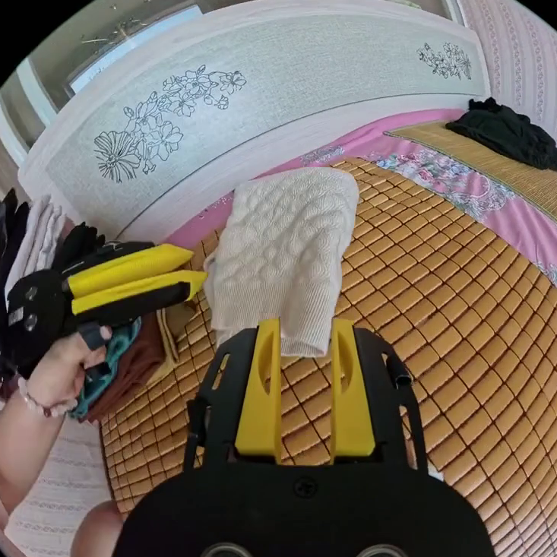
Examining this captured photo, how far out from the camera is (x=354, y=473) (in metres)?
0.04

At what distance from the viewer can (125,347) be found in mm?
333

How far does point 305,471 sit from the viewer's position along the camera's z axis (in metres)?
0.04

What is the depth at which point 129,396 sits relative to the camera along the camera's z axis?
35.4cm
